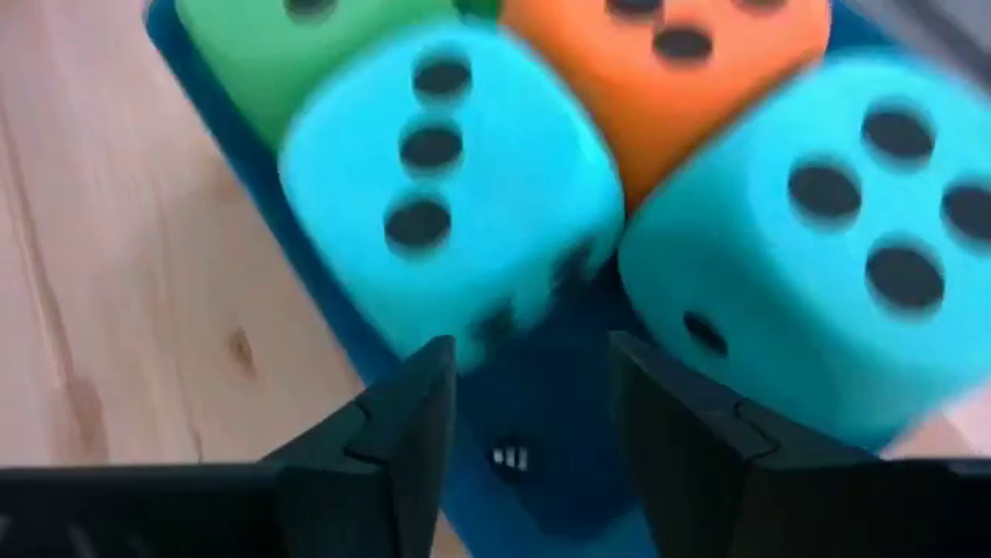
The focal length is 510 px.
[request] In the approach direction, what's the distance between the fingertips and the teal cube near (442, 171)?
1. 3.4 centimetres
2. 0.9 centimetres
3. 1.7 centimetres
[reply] 1
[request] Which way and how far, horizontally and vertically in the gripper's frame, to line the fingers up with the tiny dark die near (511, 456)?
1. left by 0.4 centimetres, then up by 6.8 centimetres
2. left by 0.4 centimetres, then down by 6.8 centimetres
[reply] 2
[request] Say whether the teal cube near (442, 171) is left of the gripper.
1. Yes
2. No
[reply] 1
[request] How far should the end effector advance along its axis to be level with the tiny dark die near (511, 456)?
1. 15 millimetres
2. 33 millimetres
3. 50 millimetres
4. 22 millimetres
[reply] 3
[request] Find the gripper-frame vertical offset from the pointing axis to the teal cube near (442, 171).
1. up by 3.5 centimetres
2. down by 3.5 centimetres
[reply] 1
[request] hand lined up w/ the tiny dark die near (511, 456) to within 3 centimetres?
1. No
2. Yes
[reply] 1
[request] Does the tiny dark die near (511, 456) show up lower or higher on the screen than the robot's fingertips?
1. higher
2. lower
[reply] 2
